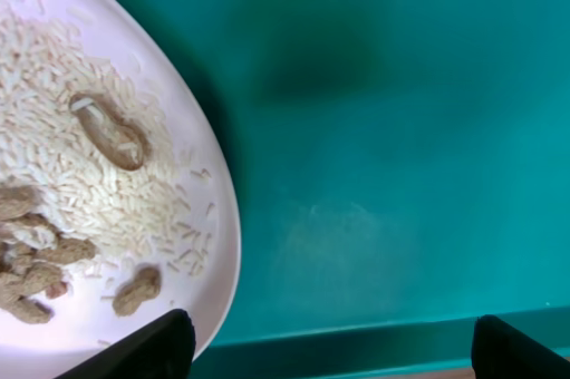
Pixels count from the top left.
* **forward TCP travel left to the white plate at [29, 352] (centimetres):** 5
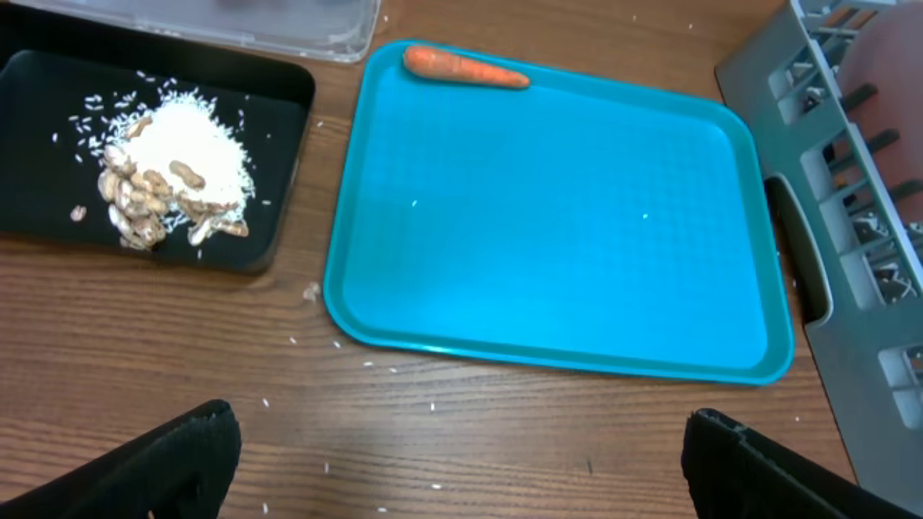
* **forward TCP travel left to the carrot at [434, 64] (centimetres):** 41
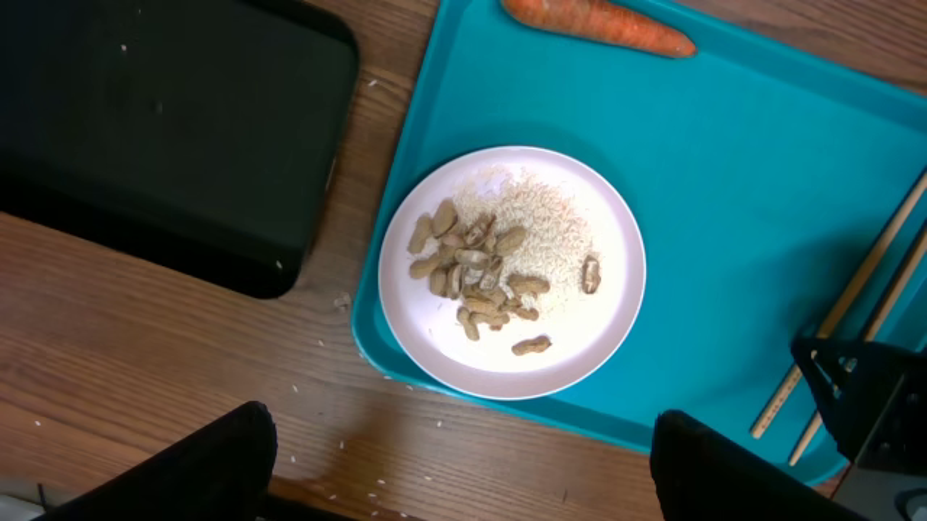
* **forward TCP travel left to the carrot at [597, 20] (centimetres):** 25
